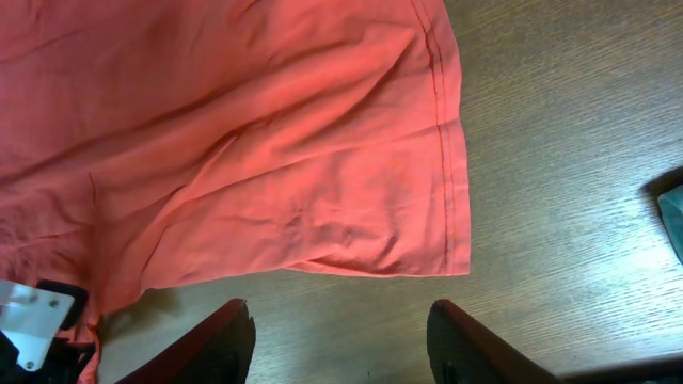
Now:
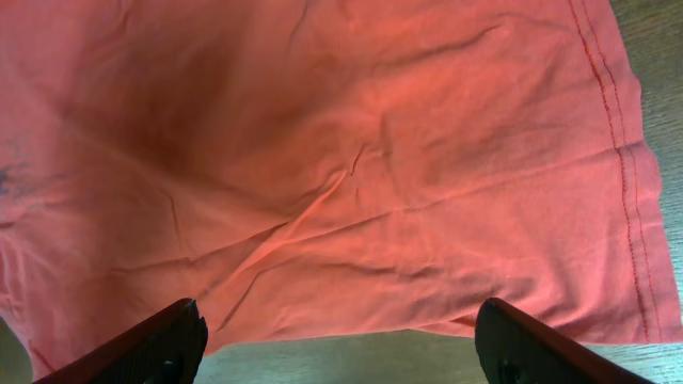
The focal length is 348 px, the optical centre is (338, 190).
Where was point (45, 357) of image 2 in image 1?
hidden
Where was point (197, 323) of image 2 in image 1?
on the gripper
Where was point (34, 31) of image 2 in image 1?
out of view
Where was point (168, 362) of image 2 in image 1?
on the gripper
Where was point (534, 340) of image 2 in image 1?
on the gripper
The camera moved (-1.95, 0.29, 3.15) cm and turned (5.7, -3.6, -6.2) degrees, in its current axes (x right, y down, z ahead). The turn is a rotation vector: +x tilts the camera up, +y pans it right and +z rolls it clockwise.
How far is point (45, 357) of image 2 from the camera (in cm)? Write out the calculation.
Match in image 1: hidden, so can't triangulate
Depth ~ 41.3 cm
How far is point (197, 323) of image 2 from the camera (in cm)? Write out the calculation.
Match in image 1: it moves with the camera, so can't triangulate
Depth ~ 9.2 cm
